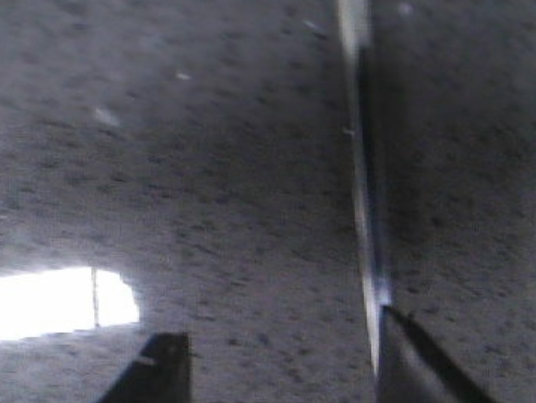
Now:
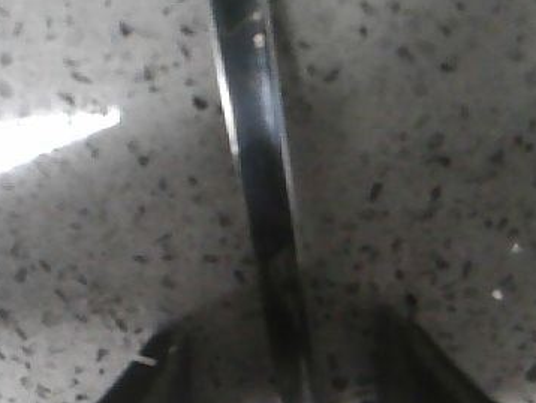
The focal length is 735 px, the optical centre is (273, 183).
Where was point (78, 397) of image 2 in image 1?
[247, 277]
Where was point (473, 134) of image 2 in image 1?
[469, 123]
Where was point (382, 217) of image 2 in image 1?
[421, 170]
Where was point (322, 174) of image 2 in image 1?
[389, 143]
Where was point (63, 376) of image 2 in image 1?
[240, 262]
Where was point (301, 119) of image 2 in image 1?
[378, 112]
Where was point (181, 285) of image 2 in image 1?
[310, 207]
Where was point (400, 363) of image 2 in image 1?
on the gripper
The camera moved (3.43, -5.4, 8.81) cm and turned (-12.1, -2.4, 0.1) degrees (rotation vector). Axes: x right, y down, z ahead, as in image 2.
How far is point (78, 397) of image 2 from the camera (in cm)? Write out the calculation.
Match in image 1: (247, 277)
Lens distortion: small
Corrected for the turn = (247, 277) rotated by (12.1, 2.4, -0.1) degrees = (278, 121)
Disparity in y = 121 − 397 = -276 px
Pixels from centre = 121 − 183 = -62 px
Depth = (focal length × move down − pixels from centre × move ahead) ÷ disparity = (735 × (-5.4) − (-62) × 8.81) ÷ (-276) = (-3969 − (-546.22)) ÷ (-276) = -3422.78 ÷ (-276) = 12.4 cm
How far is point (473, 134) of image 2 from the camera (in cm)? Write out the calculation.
Match in image 1: (469, 123)
Lens distortion: small
Corrected for the turn = (469, 123) rotated by (12.1, 2.4, -0.1) degrees = (511, -41)
Disparity in y = -41 − 134 = -175 px
Pixels from centre = -41 − 183 = -224 px
Depth = (focal length × move down − pixels from centre × move ahead) ÷ disparity = (735 × (-5.4) − (-224) × 8.81) ÷ (-175) = (-3969 − (-1973.44)) ÷ (-175) = -1995.56 ÷ (-175) = 11.4 cm
